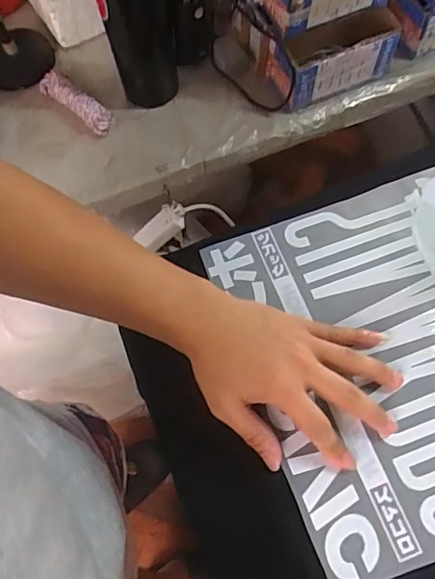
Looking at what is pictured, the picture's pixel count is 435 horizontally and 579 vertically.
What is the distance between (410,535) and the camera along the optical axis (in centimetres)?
35.4

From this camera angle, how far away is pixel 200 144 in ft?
2.186

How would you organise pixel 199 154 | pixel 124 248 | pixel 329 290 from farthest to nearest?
pixel 199 154
pixel 329 290
pixel 124 248

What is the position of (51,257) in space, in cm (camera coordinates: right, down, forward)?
(-11.2, -2.2, 33.2)

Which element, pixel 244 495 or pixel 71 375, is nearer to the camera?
pixel 244 495

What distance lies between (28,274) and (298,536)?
396 millimetres

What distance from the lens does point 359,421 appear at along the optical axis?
0.384 m

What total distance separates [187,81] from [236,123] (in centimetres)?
12.2

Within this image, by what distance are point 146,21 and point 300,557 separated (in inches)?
26.98

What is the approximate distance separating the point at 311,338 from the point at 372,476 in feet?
0.376

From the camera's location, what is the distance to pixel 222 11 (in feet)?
2.369

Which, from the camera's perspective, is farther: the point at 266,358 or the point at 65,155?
the point at 65,155

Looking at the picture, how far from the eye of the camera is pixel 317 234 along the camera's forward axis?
0.455 meters

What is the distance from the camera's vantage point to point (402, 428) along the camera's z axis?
38.4cm

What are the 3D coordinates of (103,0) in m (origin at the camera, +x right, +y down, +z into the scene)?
(-0.132, -0.333, 0.566)

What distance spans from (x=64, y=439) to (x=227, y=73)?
53.4 centimetres

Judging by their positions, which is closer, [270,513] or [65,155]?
[270,513]

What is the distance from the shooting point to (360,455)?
37.7cm

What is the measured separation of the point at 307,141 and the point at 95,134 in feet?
0.996

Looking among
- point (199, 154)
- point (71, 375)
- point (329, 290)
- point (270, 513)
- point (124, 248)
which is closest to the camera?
point (124, 248)

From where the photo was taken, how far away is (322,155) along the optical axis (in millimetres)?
758

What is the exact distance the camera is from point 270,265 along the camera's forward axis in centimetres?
44.5

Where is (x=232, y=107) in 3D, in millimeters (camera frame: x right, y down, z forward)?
(22, -260, 698)
